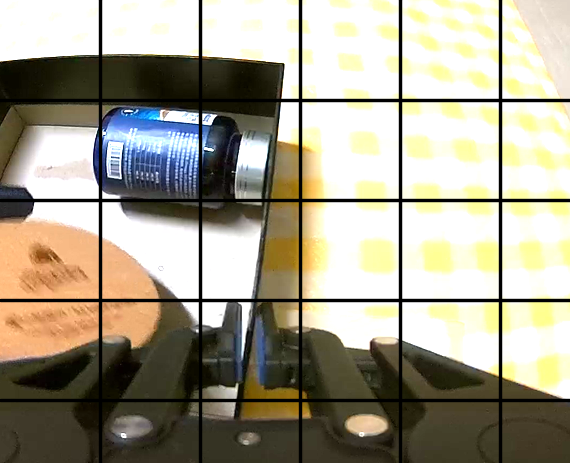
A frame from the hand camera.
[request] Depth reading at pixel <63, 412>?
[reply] Pixel <63, 412> lies at roughly 5.4 cm from the camera.
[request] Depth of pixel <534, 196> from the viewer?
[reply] The distance between the lens and pixel <534, 196> is 25.9 cm.
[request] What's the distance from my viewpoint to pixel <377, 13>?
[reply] Looking through the camera, pixel <377, 13> is about 32.1 cm away.
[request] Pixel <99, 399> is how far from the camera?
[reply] From the lens, pixel <99, 399> is about 6.4 cm away.
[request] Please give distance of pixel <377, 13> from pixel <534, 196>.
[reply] From pixel <377, 13> to pixel <534, 196> it is 21.0 cm.
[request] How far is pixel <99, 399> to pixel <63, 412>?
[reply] Going straight from pixel <99, 399> to pixel <63, 412> covers 1.1 cm.
